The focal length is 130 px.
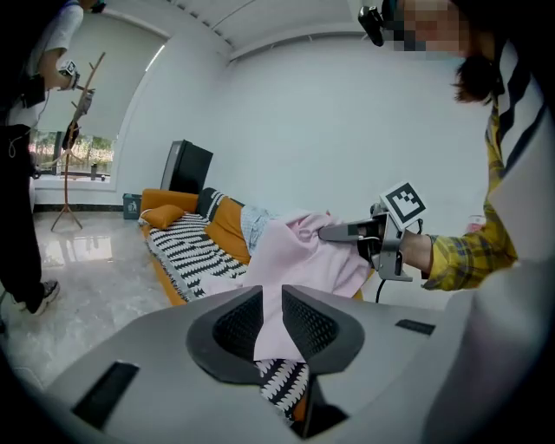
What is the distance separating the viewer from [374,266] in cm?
19.0

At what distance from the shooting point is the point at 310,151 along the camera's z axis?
803 mm

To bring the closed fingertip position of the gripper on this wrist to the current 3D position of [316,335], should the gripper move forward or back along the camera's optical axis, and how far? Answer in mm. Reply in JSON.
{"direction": "back", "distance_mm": 47}

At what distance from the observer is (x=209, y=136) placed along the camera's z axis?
4.551 ft

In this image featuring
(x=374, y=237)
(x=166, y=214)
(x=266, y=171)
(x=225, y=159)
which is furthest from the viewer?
(x=225, y=159)

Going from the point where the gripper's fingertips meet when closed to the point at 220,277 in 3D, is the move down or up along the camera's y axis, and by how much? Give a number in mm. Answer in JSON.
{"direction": "down", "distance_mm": 205}

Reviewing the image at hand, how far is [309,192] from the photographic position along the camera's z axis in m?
0.815

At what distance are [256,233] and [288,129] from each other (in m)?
0.814

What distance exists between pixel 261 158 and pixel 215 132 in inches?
35.33

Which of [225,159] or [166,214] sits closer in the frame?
[166,214]

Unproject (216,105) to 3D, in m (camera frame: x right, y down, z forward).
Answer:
(-0.808, -1.627, 1.366)

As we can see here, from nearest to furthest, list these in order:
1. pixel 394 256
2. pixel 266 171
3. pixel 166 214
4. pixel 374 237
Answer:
pixel 394 256 → pixel 374 237 → pixel 166 214 → pixel 266 171

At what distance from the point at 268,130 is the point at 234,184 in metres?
0.558

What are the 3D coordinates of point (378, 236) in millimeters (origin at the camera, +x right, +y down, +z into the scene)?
(174, 23, 185)

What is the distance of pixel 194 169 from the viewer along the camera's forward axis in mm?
1240

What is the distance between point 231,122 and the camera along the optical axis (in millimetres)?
1188

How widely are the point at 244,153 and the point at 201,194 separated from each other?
0.613 metres

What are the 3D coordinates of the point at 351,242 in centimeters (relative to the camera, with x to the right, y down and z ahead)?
(14.0, 3.7, 21.7)

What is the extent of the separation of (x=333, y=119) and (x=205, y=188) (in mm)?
1333

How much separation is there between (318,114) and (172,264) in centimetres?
127.9

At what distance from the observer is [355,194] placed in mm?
672

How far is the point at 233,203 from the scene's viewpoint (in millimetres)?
970

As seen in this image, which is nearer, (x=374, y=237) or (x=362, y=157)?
(x=374, y=237)

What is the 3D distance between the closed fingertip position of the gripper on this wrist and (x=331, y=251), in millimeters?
141

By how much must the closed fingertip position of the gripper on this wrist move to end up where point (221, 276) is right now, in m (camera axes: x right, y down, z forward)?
(-0.259, 0.203, 0.461)

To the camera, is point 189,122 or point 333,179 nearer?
point 333,179

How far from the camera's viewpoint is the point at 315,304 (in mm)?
72
